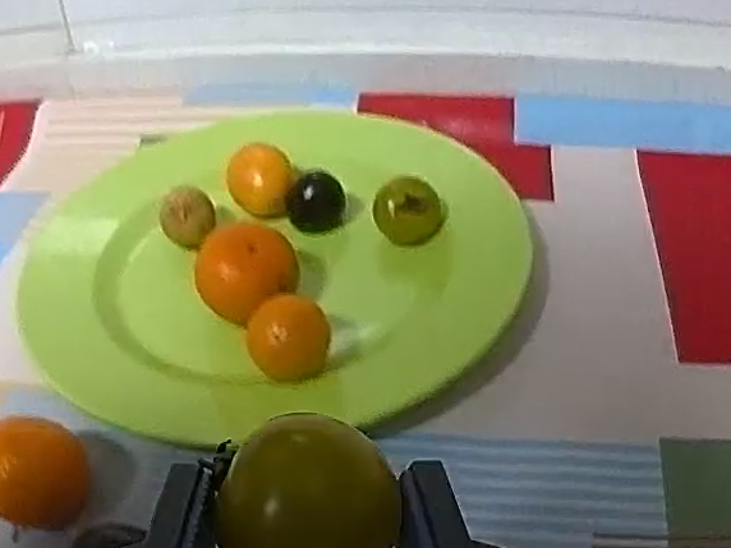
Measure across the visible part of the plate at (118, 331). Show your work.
Physical size ≈ 21.5 cm
Opposite edges: (18, 308), (532, 241)
Apparent size = √((532 - 18)² + (308 - 241)²) = 518 px
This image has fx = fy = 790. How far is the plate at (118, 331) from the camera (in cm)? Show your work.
Depth = focal length × physical size / apparent size = 790 × 21.5 / 518 = 32.8 cm
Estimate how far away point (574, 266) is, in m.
0.327
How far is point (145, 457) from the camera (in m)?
0.271
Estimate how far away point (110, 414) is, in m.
0.265
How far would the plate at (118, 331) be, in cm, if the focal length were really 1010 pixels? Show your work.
Depth = focal length × physical size / apparent size = 1010 × 21.5 / 518 = 41.9 cm
